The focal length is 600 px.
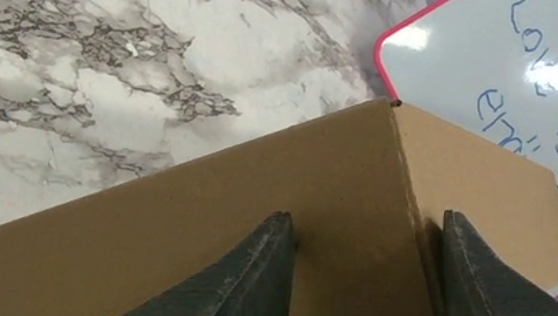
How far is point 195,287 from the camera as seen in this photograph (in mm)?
99

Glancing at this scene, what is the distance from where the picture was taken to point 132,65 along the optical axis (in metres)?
0.331

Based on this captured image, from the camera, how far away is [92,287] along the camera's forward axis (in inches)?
7.42

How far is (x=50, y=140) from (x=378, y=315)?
189mm

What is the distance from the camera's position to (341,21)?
0.585 m

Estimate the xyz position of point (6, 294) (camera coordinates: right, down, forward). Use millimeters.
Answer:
(-85, 43, 209)

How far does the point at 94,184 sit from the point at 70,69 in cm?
5.5

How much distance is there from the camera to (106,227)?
7.43 inches

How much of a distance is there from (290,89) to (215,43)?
8.7 centimetres

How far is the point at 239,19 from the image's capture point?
1.412 feet

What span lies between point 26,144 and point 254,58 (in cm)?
19.6

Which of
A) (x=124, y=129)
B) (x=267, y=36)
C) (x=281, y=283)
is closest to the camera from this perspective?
(x=281, y=283)

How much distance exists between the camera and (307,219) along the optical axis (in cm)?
15.5

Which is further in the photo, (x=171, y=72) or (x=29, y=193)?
(x=171, y=72)

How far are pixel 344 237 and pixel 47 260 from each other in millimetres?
102

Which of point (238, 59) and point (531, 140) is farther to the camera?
point (531, 140)

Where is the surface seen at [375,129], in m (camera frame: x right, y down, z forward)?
(0.025, -0.007, 0.149)

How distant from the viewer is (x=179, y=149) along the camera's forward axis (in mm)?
346

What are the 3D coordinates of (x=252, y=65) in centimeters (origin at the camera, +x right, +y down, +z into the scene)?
(-1.7, -6.5, 42.9)

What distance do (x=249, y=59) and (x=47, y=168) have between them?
18.7 cm

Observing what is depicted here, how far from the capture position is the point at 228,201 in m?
0.167

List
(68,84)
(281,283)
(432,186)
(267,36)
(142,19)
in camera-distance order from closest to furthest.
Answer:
(281,283) → (432,186) → (68,84) → (142,19) → (267,36)

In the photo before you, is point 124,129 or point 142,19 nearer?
point 124,129
